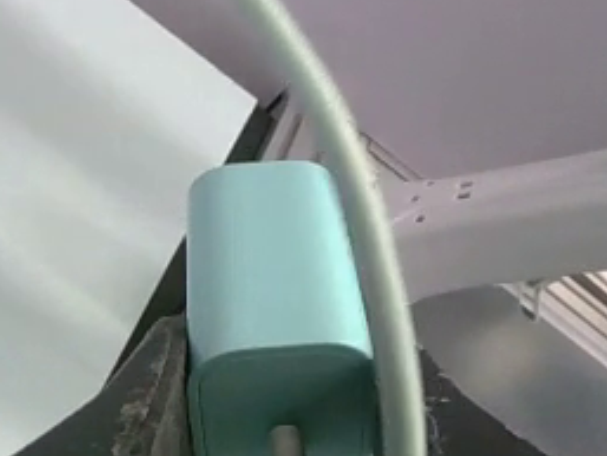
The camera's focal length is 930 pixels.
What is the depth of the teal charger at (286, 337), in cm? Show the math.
Real size ~ 2.5 cm
Opposite edges: (189, 346), (366, 330)
Size in pixels = sqrt((366 - 189)**2 + (346 - 330)**2) = 178 px
Depth = focal length * real size / size in pixels = 930 * 2.5 / 178 = 13.1 cm
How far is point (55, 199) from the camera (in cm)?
61.3
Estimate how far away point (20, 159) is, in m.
0.616
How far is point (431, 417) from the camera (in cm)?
10.8
